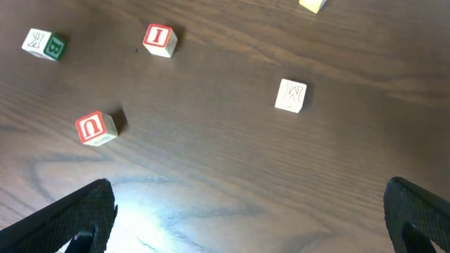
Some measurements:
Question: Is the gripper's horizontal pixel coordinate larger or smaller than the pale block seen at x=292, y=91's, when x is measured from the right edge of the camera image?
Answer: Larger.

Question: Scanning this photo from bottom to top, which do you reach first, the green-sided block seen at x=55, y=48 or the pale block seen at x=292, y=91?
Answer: The pale block.

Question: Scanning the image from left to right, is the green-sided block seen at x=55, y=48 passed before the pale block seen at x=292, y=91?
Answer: Yes.

